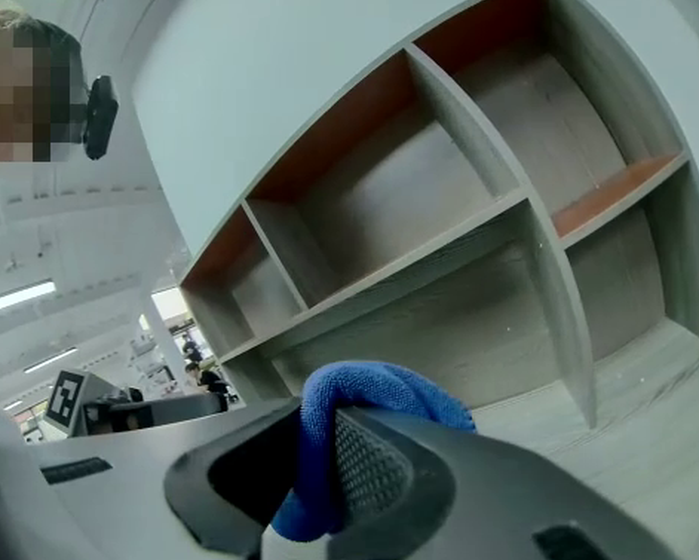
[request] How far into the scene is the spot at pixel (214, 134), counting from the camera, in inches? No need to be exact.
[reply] 19 in
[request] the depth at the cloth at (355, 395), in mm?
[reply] 94 mm
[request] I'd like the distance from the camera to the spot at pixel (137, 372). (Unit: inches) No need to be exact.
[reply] 101 in
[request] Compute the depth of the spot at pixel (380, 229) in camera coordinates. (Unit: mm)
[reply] 389 mm
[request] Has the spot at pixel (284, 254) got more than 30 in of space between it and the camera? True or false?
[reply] False
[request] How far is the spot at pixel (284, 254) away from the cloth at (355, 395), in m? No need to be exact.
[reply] 0.28 m
